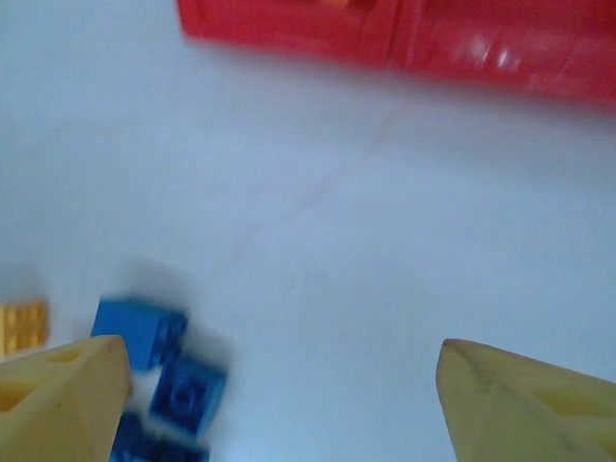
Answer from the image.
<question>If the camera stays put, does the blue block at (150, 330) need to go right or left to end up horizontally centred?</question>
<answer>right</answer>
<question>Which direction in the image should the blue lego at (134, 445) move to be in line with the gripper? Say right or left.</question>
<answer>right</answer>
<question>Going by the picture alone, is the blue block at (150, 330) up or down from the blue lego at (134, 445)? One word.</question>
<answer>up</answer>
